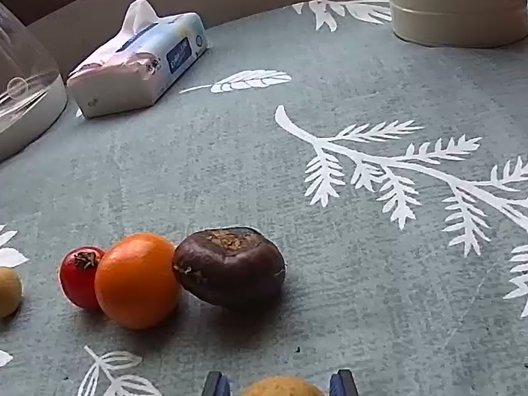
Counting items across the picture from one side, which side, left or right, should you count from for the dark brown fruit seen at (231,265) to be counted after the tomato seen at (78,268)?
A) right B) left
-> B) left
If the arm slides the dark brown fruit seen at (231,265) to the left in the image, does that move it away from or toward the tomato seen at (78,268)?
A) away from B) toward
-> B) toward
